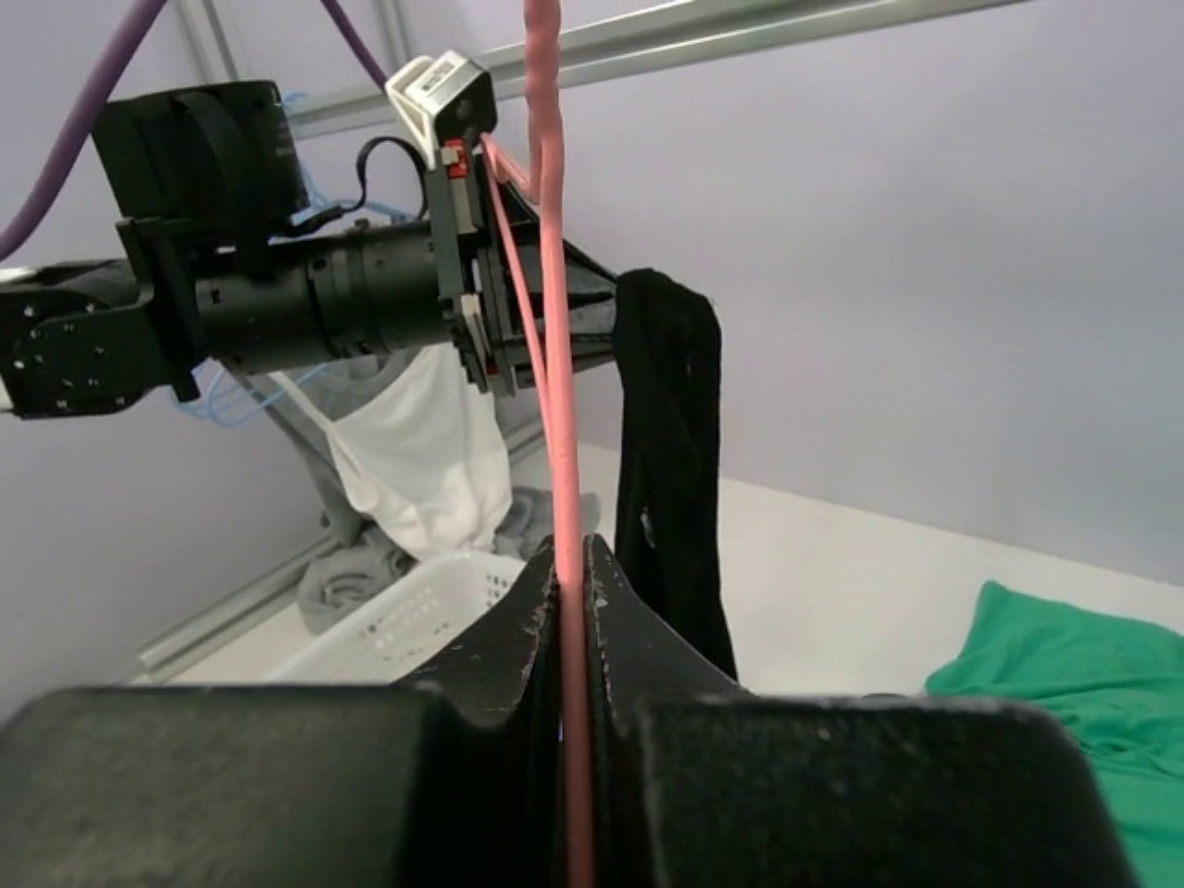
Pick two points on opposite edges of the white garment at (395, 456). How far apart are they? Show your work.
Real size ~ 17.5 cm
Opposite edges: (384, 388), (413, 556)
Size in the image = sqrt((413 - 384)**2 + (556 - 388)**2) = 170 px
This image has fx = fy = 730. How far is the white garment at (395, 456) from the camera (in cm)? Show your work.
Depth = focal length * real size / size in the image = 730 * 17.5 / 170 = 75.1 cm
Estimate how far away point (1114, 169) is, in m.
0.54
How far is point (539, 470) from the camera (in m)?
1.02
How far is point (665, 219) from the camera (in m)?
0.81
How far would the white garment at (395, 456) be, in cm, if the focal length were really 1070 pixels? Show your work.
Depth = focal length * real size / size in the image = 1070 * 17.5 / 170 = 110.1 cm
